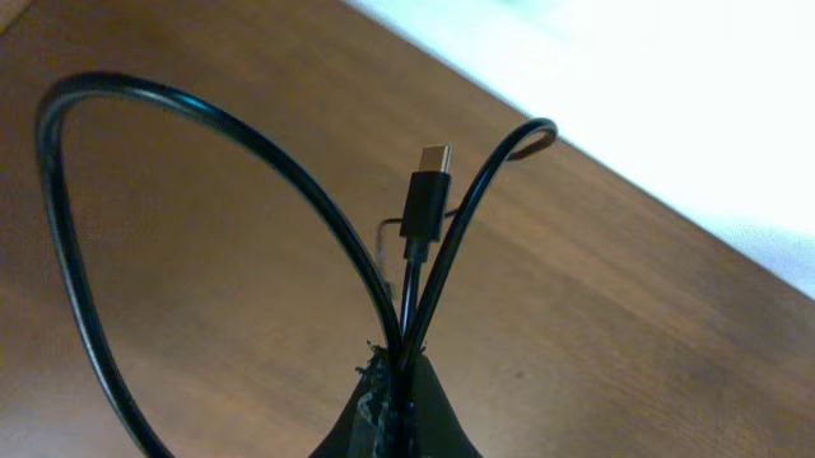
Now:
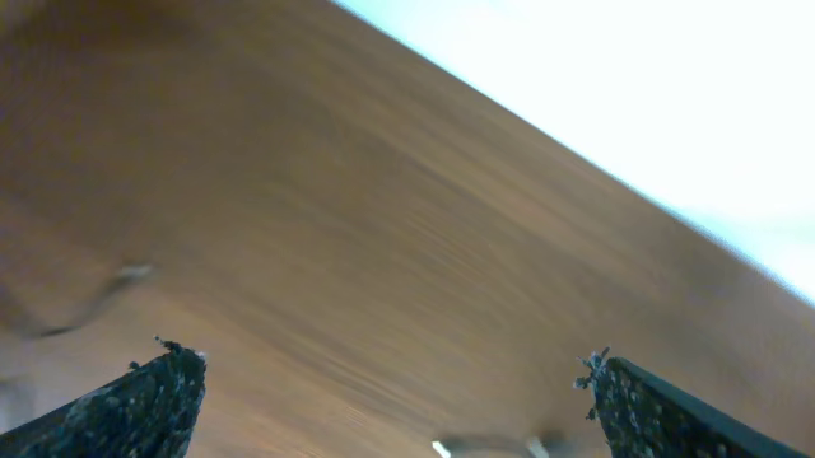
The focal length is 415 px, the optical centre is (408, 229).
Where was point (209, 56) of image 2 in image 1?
[174, 74]
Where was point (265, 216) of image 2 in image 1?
[258, 270]
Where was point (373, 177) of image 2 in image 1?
[374, 210]
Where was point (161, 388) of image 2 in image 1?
on the gripper
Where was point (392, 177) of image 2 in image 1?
[395, 208]
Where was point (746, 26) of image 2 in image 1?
out of view
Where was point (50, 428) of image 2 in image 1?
on the gripper
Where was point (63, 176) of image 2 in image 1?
[29, 245]
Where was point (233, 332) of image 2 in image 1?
[236, 401]
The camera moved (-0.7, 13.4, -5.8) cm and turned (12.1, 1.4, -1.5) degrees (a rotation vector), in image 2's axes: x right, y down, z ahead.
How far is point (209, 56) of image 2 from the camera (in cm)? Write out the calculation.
In image 1: (174, 74)
Lens distortion: small
Without the rotation = (174, 74) rotated by (-12.1, -1.4, 1.5) degrees = (177, 161)
Disparity in y = 161 − 56 = 105 px
Pixels from centre = 161 − 229 = -68 px
Depth = (focal length × move down − pixels from centre × move ahead) ÷ disparity = (415 × 13.4 − (-68) × (-5.8)) ÷ 105 = (5561 − 394.4) ÷ 105 = 5166.6 ÷ 105 = 49.2 cm
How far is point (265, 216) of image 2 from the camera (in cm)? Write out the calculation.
In image 1: (258, 270)
Lens distortion: small
Without the rotation = (258, 270) rotated by (-12.1, -1.4, 1.5) degrees = (237, 358)
Disparity in y = 358 − 216 = 142 px
Pixels from centre = 358 − 229 = 129 px
Depth = (focal length × move down − pixels from centre × move ahead) ÷ disparity = (415 × 13.4 − 129 × (-5.8)) ÷ 142 = (5561 − (-748.2)) ÷ 142 = 6309.2 ÷ 142 = 44.4 cm
